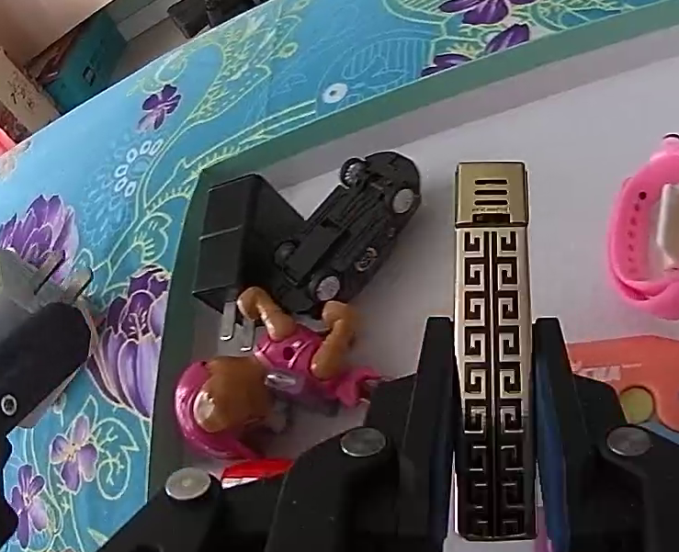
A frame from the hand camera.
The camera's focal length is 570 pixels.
* **depth of point x=21, y=320:** 0.132 m.
* **camera depth of point x=201, y=138:** 0.341 m.
* **point-to-point distance point x=405, y=3–point x=201, y=138:** 0.151 m.
